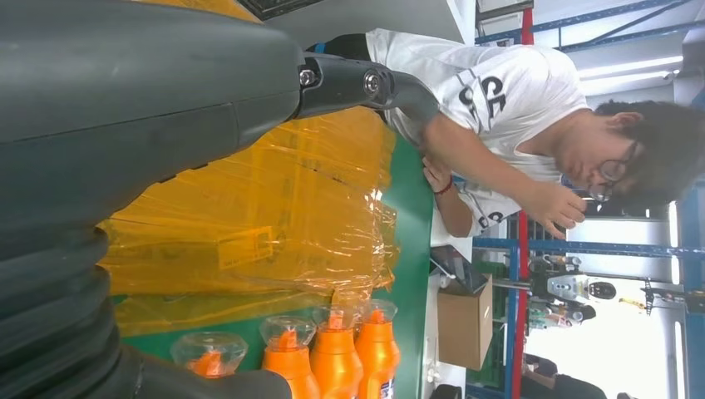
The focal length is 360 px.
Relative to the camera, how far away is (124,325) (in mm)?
267

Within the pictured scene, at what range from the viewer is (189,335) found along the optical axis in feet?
1.040

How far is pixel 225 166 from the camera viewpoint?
0.345 metres

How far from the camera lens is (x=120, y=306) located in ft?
0.871

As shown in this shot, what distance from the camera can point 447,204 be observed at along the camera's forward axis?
1012 mm

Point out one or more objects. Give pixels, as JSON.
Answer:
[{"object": "caps", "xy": [332, 324]}]

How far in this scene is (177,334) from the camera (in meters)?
0.308
